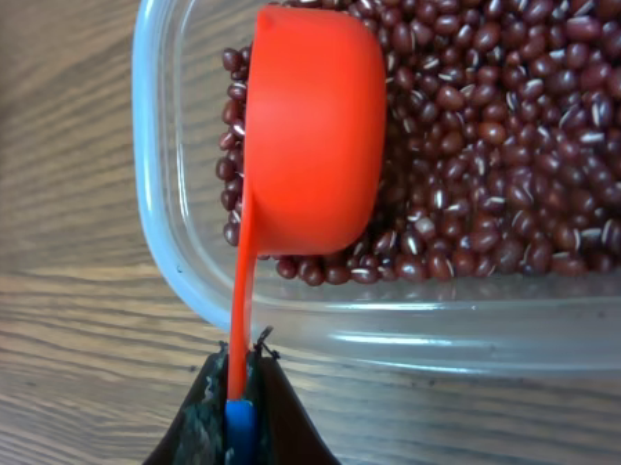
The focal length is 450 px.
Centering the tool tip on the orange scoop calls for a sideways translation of 1.4 centimetres to the right.
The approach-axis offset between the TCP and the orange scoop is 2.8 centimetres.
